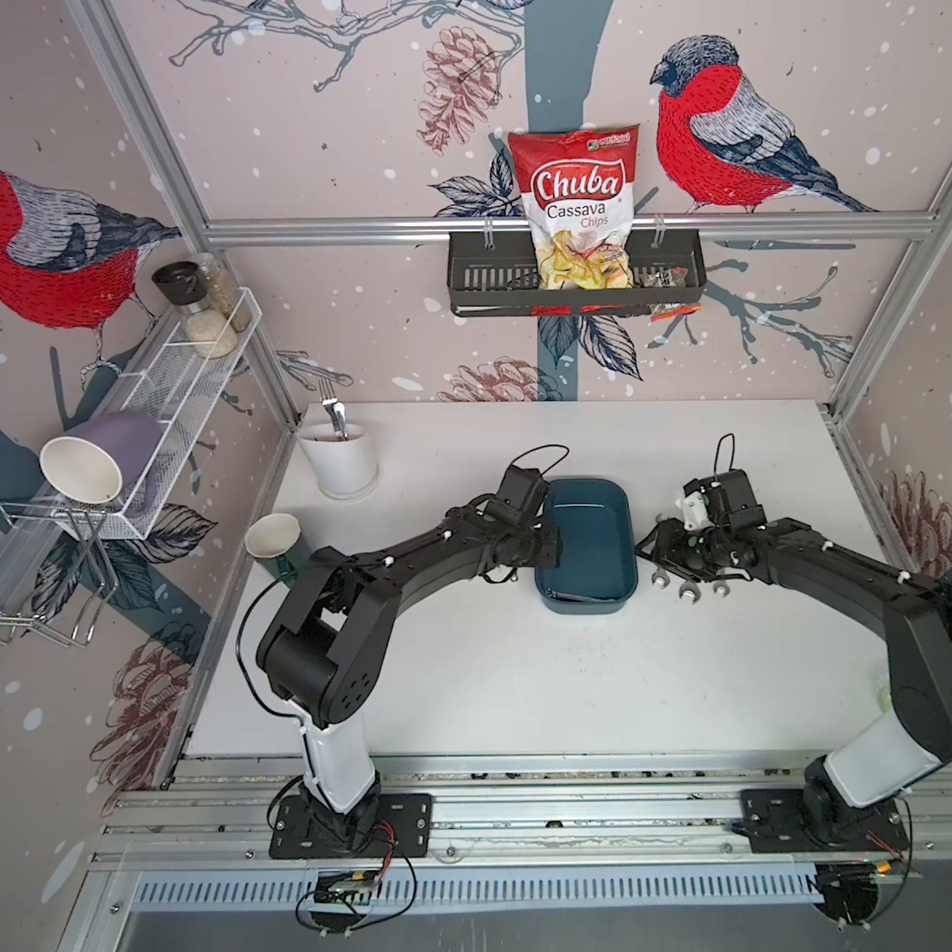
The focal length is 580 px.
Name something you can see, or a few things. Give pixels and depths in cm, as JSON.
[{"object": "purple white cup", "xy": [101, 460], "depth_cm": 61.7}, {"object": "metal fork", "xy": [328, 397], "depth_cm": 107.8}, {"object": "green ceramic mug", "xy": [274, 539], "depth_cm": 95.8}, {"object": "aluminium horizontal rail", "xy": [223, 230], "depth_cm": 94.9}, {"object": "cream round jar", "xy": [209, 335], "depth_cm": 84.8}, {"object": "dark lid spice jar", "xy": [183, 282], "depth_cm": 79.4}]
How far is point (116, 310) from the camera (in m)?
0.795
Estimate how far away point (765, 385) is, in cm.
123.4
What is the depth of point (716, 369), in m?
1.231
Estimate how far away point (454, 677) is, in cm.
87.5
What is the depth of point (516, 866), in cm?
72.1
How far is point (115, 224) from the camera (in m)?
0.792
